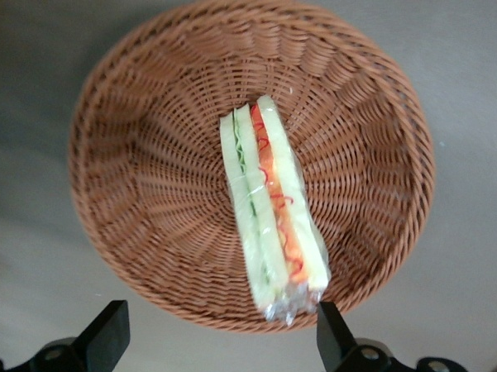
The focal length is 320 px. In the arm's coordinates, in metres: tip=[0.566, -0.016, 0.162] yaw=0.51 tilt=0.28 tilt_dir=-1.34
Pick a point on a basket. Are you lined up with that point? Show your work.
Basket: at (147, 164)
Spot straight below the gripper: (238, 237)
Offset right in the image: about -0.094 m
Offset up in the image: about 0.023 m
Image right, in the arm's axes = (cos(yaw), sin(yaw)) = (cos(0.51), sin(0.51)) = (0.873, 0.488)
Image up, in the arm's axes = (-sin(yaw), cos(yaw)) = (-0.488, 0.873)
Move = offset right * image right + offset up * image up = -0.094 * (0.873, 0.488) + 0.023 * (-0.488, 0.873) = (-0.093, -0.026) m
New position = tip + move = (0.566, -0.016) + (-0.093, -0.026) = (0.473, -0.042) m
Distance to move = sqrt((-0.093)^2 + (-0.026)^2) = 0.097 m
Lined up (within 0.02 m)? 0.097 >= 0.02, so no
